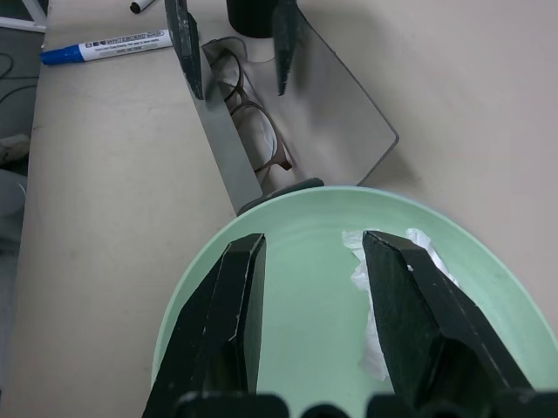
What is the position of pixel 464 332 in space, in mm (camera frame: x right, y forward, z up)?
(33, 60, -22)

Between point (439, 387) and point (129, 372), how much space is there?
0.471 feet

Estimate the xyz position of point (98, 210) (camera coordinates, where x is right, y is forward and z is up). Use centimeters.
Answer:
(-10.4, 19.9, -0.1)

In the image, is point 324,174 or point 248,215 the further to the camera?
point 324,174

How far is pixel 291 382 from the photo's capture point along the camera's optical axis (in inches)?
6.31

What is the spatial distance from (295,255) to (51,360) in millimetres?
128

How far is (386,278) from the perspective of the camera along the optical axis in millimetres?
84

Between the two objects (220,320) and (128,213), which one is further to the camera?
(128,213)

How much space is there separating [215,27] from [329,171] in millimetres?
167

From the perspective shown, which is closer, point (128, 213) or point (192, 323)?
point (192, 323)

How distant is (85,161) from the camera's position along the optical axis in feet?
0.71

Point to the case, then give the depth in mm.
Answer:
(251, 131), 233 mm

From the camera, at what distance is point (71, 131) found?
22.6 cm

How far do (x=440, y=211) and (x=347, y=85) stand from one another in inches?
3.80

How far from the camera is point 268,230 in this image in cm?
18.3

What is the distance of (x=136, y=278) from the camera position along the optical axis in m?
0.18

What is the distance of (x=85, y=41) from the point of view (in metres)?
0.27

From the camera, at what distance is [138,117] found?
0.23 metres
